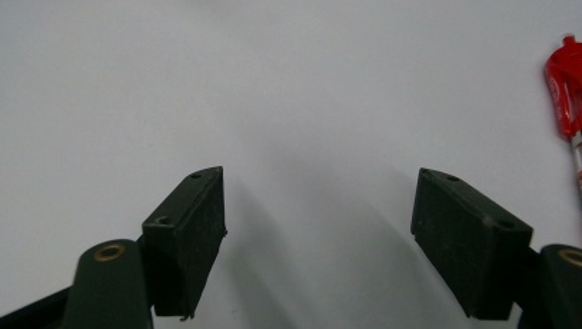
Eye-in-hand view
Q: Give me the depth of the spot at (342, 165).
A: Roughly 12.7 centimeters.
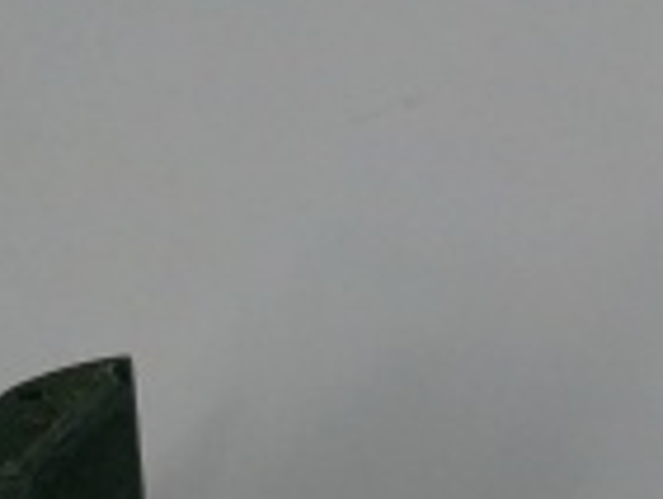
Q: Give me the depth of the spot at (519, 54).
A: Roughly 21.6 centimeters.
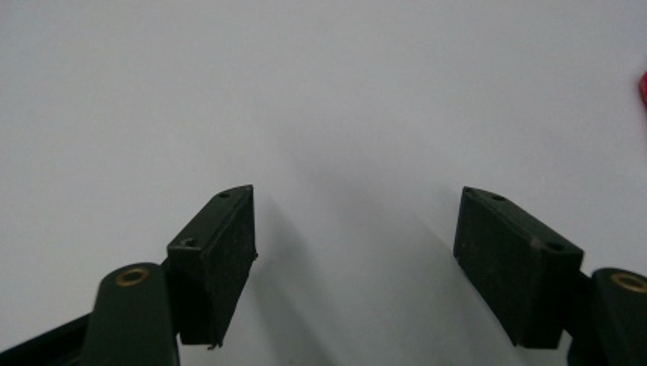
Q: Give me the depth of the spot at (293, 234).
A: Roughly 11.5 centimeters.
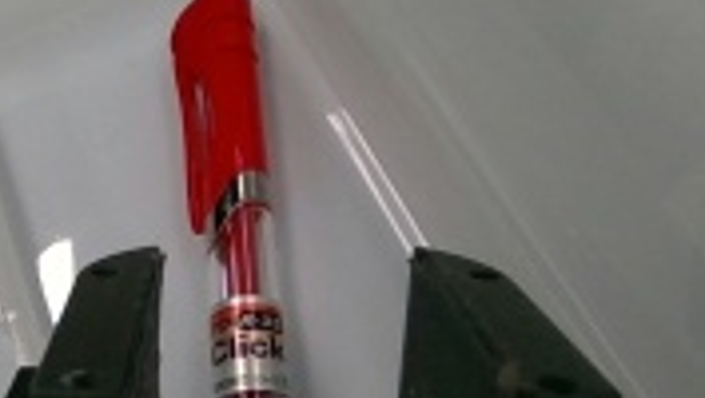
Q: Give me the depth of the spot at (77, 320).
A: Roughly 8.1 centimeters.
